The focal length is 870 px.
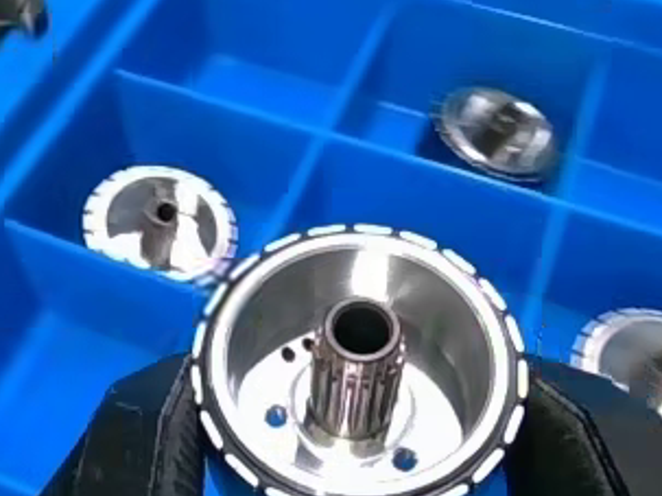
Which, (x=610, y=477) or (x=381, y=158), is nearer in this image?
(x=610, y=477)

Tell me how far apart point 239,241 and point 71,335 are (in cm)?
4.8

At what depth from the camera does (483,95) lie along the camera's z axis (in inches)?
8.77

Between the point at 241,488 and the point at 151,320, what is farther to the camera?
the point at 151,320

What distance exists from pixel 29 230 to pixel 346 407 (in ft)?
0.365

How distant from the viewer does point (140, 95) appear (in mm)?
206

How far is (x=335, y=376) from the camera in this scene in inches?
3.37

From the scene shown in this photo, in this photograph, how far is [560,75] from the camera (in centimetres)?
22.3

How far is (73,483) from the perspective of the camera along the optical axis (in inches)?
2.73

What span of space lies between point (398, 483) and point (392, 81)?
0.170 metres

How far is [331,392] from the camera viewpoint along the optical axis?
0.287ft

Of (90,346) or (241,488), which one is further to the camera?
(90,346)

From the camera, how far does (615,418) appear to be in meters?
0.079

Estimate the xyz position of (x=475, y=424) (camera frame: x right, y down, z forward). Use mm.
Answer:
(14, 18, 87)

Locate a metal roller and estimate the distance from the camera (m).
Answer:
[361, 392], 0.086 m

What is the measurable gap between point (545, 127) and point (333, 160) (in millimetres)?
57

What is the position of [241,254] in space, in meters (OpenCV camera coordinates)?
(-0.023, 0.002, 0.215)

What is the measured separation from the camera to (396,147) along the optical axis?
9.31 inches
